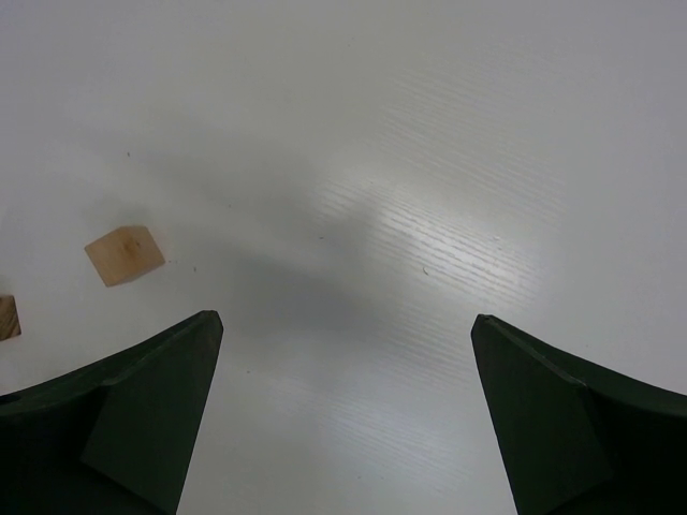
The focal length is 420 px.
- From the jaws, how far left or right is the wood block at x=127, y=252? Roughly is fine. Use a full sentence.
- The TCP must translate sideways to align with the wood block at x=127, y=252, by 0.14m to the left.
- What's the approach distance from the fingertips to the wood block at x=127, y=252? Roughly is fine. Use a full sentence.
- Only counting the approach direction, the wood block at x=127, y=252 is forward of the fingertip plane by 0.10m.
